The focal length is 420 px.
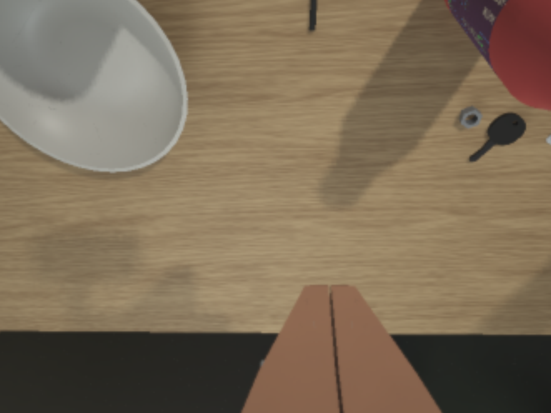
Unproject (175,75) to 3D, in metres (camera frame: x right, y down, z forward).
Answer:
(-0.064, -0.085, 0.273)

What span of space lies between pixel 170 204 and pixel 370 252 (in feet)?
0.625

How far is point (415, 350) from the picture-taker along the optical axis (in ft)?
6.399

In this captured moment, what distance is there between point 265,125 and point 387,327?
286 mm

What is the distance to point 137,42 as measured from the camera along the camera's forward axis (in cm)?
28.0

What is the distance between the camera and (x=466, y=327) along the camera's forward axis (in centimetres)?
45.7

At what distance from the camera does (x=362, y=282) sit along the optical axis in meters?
0.424

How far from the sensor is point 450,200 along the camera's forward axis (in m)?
0.344

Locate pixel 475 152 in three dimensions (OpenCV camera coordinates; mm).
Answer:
(153, -41, 312)

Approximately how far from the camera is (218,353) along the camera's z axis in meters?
2.130

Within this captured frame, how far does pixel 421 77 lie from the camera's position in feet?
0.914

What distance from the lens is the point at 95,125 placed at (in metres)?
0.319

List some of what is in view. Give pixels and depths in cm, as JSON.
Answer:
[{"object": "key", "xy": [501, 134], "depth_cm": 29.6}, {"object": "bowl", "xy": [74, 70], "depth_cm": 29.8}, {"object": "nut", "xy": [470, 112], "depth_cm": 28.4}]
